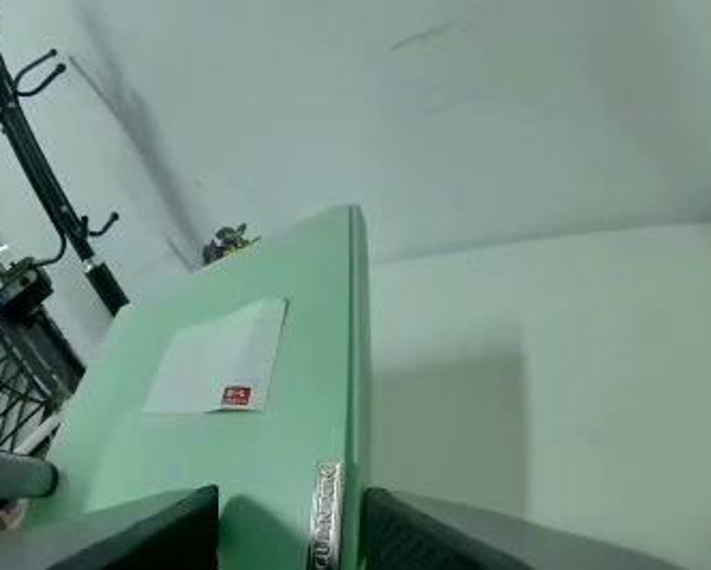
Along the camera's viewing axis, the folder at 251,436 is 101 millimetres out.
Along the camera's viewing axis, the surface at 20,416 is 2090 millimetres out.
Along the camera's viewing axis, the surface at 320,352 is 115 millimetres out.
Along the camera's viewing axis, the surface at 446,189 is 476 millimetres out.
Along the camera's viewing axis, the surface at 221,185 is 596 millimetres out.
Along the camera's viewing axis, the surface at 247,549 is 78 millimetres out.
